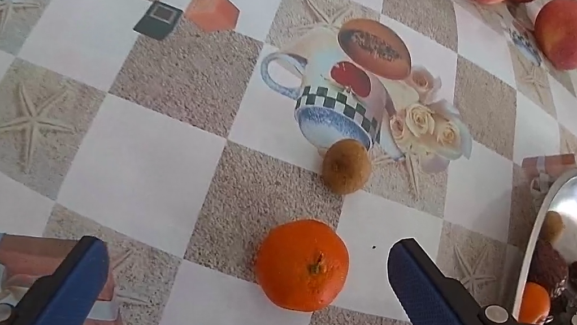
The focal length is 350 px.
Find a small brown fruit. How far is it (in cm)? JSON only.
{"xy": [345, 166], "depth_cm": 15.7}
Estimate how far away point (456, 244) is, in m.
0.173
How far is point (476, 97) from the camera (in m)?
0.209
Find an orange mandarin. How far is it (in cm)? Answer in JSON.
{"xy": [303, 264], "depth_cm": 12.6}
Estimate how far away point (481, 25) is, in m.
0.239
